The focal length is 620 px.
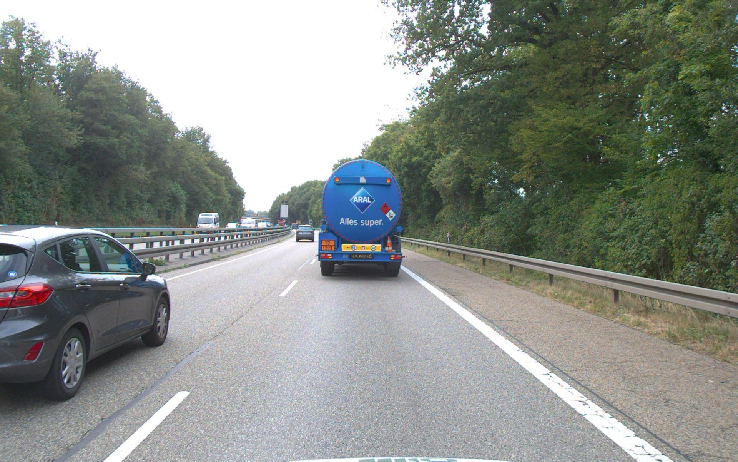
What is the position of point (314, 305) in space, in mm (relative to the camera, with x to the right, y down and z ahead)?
(-1174, 1446, 12024)

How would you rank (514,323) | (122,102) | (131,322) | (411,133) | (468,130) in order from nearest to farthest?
(131,322) < (514,323) < (468,130) < (122,102) < (411,133)

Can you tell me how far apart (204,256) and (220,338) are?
2064 centimetres

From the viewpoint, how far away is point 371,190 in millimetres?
17444

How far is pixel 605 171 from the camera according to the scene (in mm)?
20846

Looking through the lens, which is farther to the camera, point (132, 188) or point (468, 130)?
point (132, 188)

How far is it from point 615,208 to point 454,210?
2506 cm

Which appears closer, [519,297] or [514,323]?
[514,323]

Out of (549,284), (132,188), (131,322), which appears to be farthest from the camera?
(132,188)

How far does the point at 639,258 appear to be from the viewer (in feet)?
52.9

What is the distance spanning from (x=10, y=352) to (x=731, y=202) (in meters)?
13.2

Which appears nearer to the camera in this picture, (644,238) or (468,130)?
(644,238)

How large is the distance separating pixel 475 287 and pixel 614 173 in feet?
26.6

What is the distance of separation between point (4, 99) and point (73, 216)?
17.4 metres

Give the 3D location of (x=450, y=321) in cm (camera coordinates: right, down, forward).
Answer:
(125, 149, 1033)

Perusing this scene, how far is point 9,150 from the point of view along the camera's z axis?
1599 inches

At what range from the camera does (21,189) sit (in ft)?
152

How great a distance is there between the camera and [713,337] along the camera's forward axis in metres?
8.53

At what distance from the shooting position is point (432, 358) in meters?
7.34

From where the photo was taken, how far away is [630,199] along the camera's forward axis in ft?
58.5

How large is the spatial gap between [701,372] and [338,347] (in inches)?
166

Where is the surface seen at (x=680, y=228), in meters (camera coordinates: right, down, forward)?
(6.91, 0.01, 14.01)

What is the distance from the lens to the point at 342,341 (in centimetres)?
830
